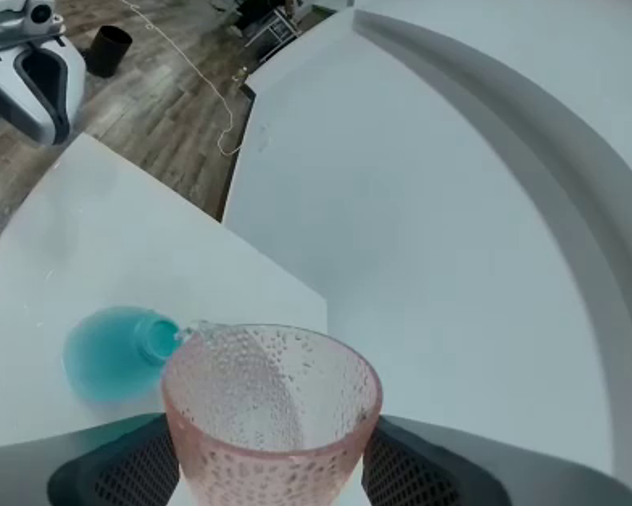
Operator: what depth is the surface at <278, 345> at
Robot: Approximately 10 cm.
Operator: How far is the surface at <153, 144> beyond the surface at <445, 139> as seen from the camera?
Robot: Approximately 45 cm.
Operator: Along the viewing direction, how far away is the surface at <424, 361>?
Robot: Approximately 47 cm.
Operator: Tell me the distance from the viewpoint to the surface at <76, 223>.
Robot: Approximately 19 cm.
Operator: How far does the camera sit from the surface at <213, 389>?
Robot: Approximately 8 cm.
